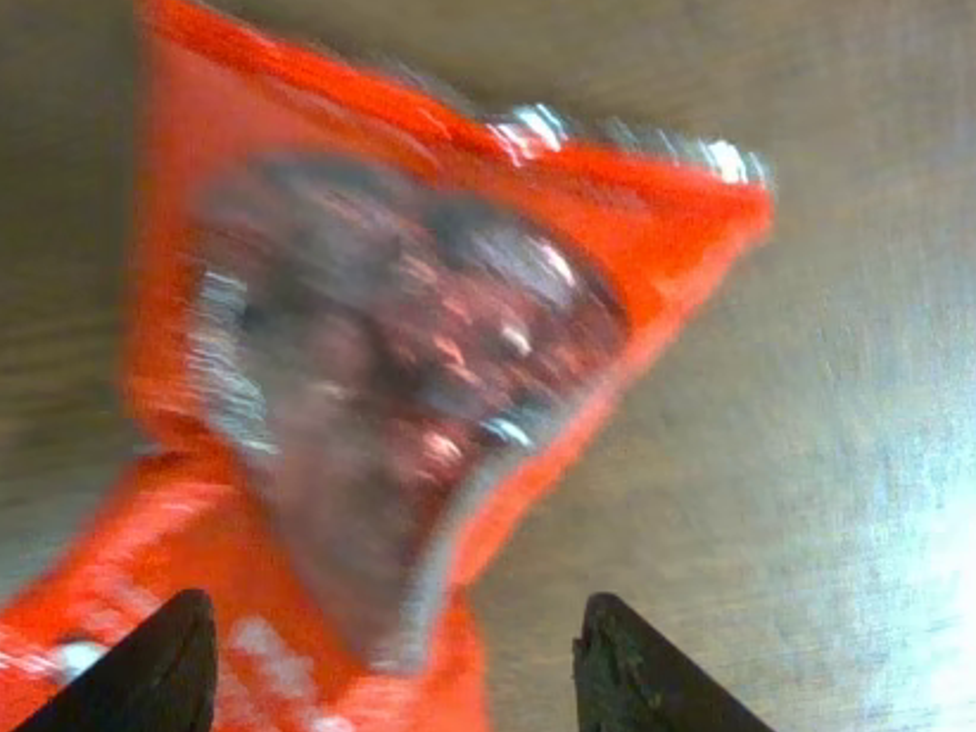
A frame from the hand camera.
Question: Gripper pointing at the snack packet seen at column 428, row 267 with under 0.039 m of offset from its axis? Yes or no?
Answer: Yes

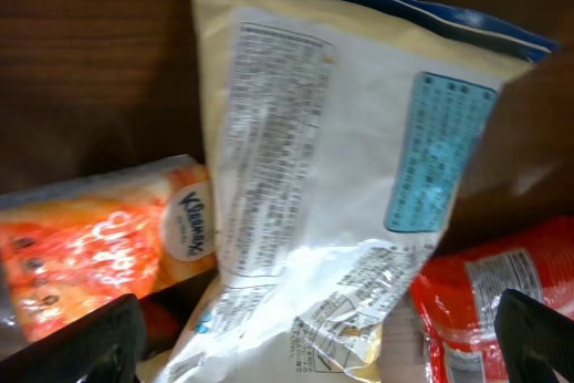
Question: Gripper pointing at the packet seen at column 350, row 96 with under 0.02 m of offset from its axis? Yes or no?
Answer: No

